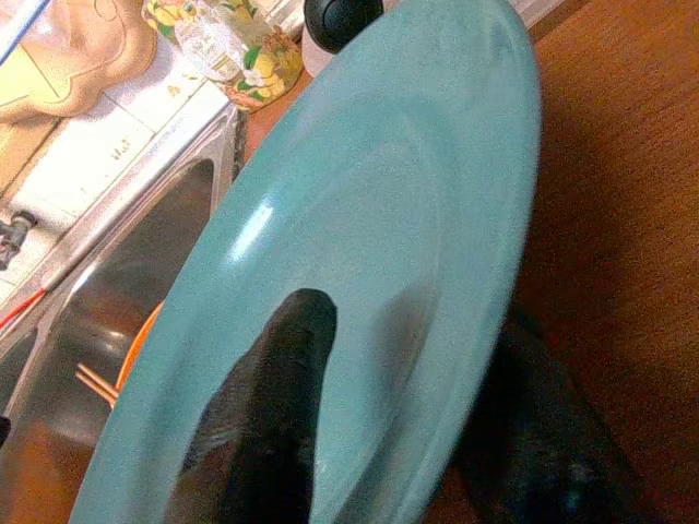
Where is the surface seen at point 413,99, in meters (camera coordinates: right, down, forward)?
(0.023, -0.056, 0.154)

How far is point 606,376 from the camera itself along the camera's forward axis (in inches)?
4.15

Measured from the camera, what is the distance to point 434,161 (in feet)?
0.439

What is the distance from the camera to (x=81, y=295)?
1.835 feet

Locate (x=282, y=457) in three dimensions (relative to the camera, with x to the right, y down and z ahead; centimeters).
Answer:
(-0.9, 2.7, 5.9)

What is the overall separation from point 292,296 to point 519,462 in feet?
0.184

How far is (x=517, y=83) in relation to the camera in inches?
2.99

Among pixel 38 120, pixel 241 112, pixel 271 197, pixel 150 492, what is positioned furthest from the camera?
pixel 38 120

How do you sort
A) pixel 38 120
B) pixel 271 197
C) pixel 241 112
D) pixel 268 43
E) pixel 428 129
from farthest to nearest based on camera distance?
1. pixel 38 120
2. pixel 241 112
3. pixel 268 43
4. pixel 271 197
5. pixel 428 129

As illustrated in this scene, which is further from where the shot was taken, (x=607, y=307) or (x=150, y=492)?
(x=150, y=492)

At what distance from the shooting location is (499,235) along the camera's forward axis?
6.4cm

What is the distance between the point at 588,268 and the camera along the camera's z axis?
0.401ft

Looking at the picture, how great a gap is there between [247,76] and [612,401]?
1.245 ft

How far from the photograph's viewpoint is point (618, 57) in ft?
0.509

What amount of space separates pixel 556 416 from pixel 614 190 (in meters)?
0.094

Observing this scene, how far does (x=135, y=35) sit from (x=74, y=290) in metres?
0.319

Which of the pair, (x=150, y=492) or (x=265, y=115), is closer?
(x=150, y=492)

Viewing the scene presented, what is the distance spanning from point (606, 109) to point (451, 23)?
0.063 meters

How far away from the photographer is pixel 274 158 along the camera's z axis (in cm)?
24.4

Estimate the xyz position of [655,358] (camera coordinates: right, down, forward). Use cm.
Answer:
(7.1, 2.3, 10.0)

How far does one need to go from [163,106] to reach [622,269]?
1.790 feet

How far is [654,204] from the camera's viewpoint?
4.68 inches

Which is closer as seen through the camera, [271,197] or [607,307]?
[607,307]
